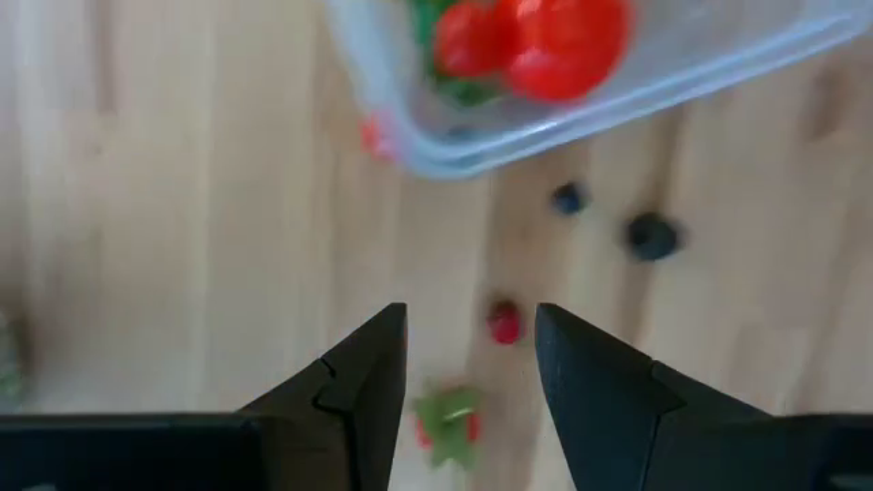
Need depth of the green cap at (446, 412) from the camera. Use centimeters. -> Around 23.2cm.
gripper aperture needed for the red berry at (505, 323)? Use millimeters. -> 18mm wide.
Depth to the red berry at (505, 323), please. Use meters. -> Its depth is about 0.212m.
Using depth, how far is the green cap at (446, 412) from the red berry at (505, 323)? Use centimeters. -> They're about 6.1cm apart.
